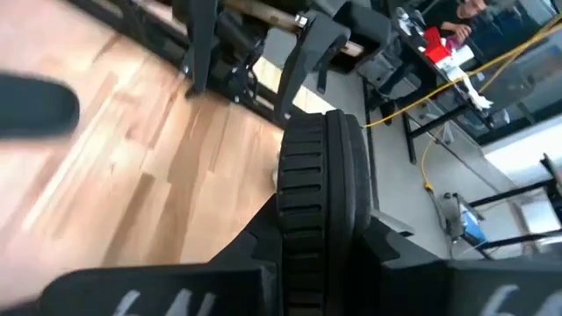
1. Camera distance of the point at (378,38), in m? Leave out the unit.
0.21
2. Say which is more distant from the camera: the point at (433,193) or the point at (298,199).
point at (433,193)
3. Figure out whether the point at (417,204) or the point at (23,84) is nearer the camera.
point at (23,84)
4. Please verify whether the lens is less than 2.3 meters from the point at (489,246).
no
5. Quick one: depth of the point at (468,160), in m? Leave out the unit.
4.37
